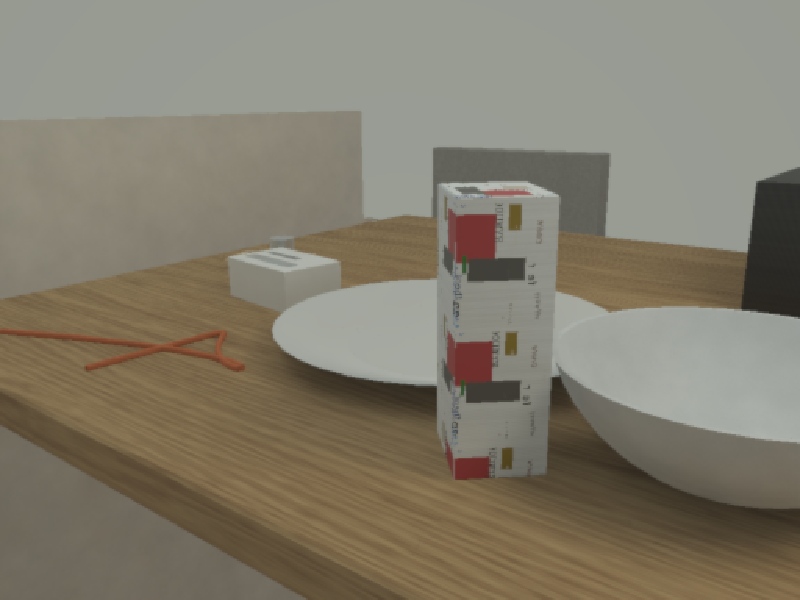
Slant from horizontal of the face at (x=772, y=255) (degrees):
90°
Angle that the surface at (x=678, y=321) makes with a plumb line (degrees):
21°
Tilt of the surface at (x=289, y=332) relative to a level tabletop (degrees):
18°
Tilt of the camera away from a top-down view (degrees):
74°
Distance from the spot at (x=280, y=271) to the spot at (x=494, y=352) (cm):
32.1 centimeters
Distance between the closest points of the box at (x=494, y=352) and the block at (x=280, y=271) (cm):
25.6 centimeters
